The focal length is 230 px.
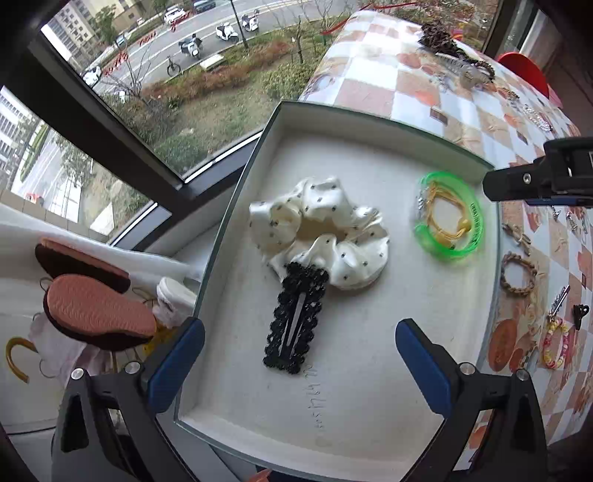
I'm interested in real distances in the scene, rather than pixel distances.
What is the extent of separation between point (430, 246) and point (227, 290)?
6.54 inches

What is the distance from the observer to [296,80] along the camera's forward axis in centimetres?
143.8

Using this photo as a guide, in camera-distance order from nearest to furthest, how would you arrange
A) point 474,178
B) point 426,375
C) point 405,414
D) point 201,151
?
point 426,375 < point 405,414 < point 474,178 < point 201,151

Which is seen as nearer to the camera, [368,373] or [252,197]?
[368,373]

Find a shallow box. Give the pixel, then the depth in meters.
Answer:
[371, 438], 0.139 meters

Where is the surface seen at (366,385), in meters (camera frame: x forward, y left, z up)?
(0.150, -0.052, -0.101)

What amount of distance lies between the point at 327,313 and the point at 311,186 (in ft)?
0.302

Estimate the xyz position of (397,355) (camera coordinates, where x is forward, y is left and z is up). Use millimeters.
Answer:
(153, -76, -78)

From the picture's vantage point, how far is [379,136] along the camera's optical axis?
181mm

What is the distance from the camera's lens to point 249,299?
17.4 centimetres

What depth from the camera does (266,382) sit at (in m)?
0.158

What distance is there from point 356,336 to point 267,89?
1871 millimetres

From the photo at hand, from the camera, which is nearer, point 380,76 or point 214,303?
point 214,303

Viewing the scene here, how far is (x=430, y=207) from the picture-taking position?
16.3 cm

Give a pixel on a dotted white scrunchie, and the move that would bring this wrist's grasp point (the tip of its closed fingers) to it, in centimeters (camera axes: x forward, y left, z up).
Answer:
(326,230), offset (2.8, -1.9, 5.1)

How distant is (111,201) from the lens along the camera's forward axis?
1.400 metres

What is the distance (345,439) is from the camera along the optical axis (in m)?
0.141

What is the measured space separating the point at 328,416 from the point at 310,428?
1.9 cm

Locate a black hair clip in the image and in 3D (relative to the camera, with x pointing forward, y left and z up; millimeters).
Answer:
[295, 319], at (147, 3, -44)

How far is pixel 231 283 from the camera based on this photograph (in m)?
0.178
